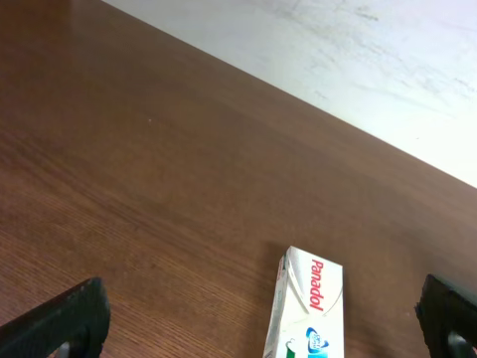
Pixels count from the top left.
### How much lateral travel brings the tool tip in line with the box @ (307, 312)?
Right by 3.0 centimetres.

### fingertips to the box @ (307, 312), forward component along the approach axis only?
Approx. 9.9 centimetres.

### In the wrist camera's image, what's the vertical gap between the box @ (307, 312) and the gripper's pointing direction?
Down by 12.0 centimetres.

